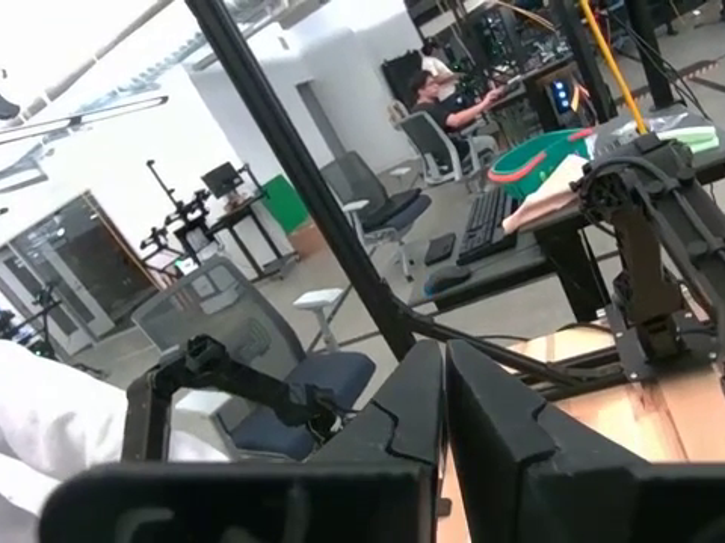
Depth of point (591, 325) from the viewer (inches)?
34.4 in.

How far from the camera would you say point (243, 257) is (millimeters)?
5431 mm.

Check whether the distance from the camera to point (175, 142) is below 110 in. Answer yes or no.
No.

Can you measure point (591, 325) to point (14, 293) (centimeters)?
561.9 cm.

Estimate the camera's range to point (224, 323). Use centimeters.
202.5 cm.

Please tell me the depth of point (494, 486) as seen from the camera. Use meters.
0.074 m.

